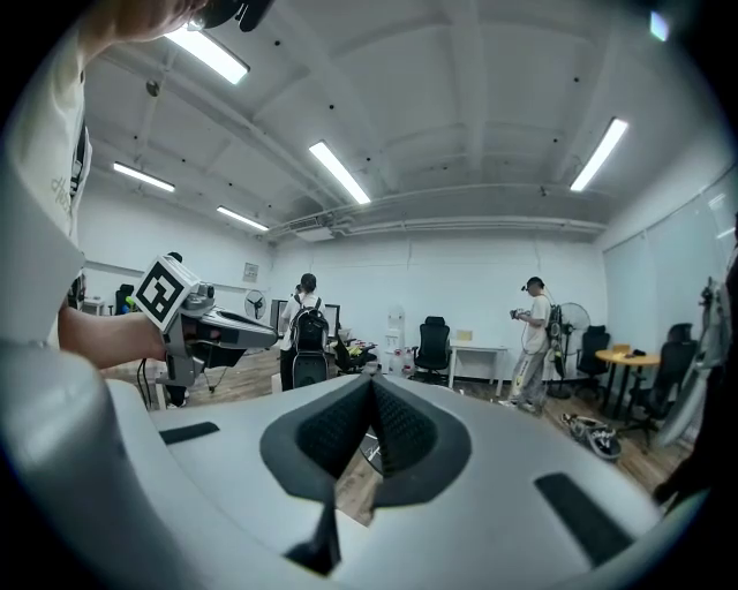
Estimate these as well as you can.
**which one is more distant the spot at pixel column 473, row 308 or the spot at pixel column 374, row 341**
the spot at pixel column 374, row 341

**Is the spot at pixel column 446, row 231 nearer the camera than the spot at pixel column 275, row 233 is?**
yes

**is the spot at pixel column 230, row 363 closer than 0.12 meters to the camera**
no

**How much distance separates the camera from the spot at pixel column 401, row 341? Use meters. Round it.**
approximately 3.1 meters

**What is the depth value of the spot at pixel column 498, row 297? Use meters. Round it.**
approximately 2.6 meters

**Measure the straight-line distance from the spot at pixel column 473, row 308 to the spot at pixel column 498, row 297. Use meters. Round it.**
approximately 0.5 meters

